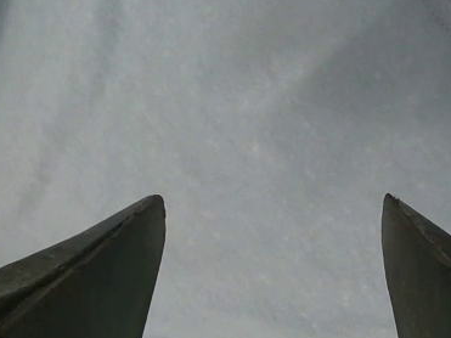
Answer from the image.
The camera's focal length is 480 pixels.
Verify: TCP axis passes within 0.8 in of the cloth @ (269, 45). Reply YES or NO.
YES
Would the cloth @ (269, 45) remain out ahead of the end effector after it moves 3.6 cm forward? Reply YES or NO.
YES
